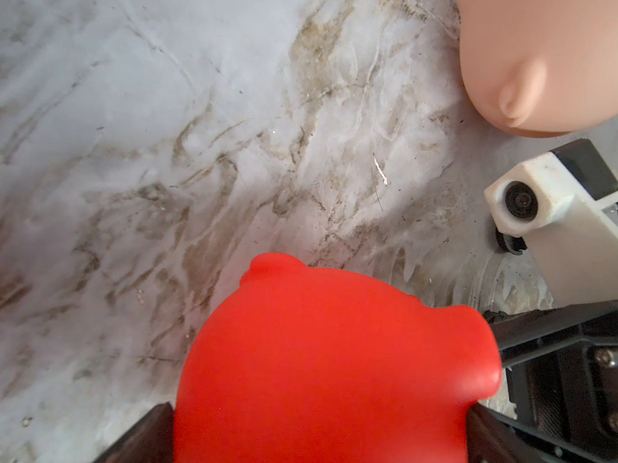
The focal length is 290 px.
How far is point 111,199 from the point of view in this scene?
13.4 cm

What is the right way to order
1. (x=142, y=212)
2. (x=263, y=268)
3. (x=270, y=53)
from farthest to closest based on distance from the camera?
(x=270, y=53) → (x=142, y=212) → (x=263, y=268)

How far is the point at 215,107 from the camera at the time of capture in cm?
14.9

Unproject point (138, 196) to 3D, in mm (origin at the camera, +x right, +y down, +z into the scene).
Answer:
(-77, -14, 137)

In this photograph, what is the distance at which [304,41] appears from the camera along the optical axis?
16.5 centimetres

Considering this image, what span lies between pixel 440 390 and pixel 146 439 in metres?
0.081

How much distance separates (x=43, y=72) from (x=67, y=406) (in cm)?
13.2

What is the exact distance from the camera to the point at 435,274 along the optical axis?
0.637 feet

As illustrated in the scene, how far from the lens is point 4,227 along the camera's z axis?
122 mm

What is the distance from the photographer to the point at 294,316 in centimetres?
8.3

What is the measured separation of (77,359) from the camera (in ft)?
0.421

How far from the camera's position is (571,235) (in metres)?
0.139

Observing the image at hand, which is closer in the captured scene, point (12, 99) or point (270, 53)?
point (12, 99)

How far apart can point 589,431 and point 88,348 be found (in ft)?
0.675

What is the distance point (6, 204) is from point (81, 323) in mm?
53

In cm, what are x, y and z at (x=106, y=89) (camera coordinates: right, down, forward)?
(-8.7, -5.7, 13.4)

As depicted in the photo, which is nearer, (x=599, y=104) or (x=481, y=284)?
(x=599, y=104)

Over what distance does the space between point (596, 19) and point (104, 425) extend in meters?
0.270

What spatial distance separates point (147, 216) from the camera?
0.454 ft

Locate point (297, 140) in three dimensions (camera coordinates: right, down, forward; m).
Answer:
(-0.006, -0.046, 0.163)

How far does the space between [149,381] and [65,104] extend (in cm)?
11.9

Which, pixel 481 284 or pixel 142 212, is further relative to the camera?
pixel 481 284

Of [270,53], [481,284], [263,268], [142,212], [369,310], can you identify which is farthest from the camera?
[481,284]
